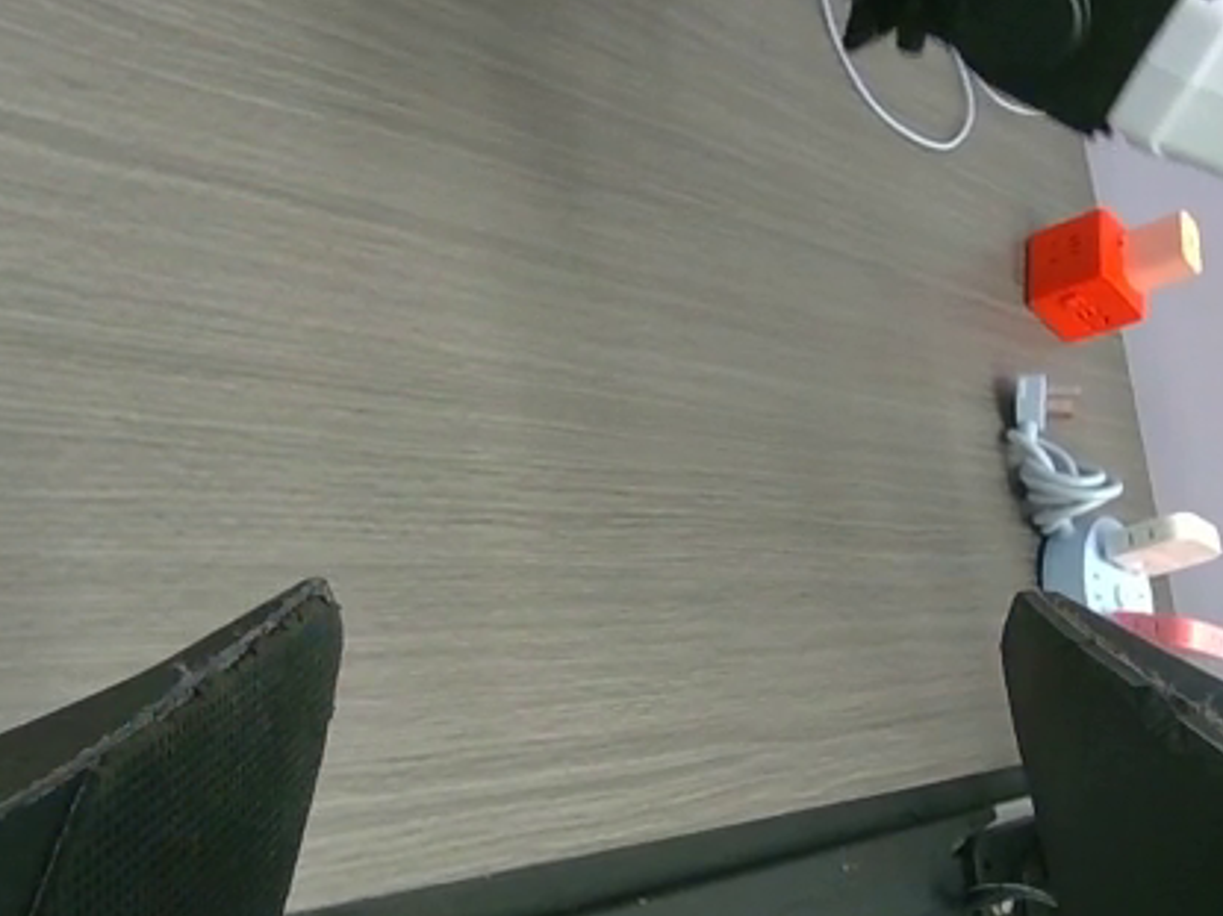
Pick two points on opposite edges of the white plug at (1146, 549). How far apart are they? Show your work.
Real size ≈ 6.5 cm
Edge pixels: (1108, 561), (1216, 530)
Size in pixels = √((1216 − 1108)² + (561 − 530)²) = 112 px
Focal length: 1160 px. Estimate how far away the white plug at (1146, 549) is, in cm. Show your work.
Depth = focal length × real size ÷ size in pixels = 1160 × 6.5 ÷ 112 = 67.3 cm
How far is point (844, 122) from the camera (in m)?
0.661
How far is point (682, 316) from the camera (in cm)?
51.9
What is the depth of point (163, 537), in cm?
33.2
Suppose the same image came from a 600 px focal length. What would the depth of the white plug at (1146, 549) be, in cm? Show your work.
Depth = focal length × real size ÷ size in pixels = 600 × 6.5 ÷ 112 = 34.8 cm
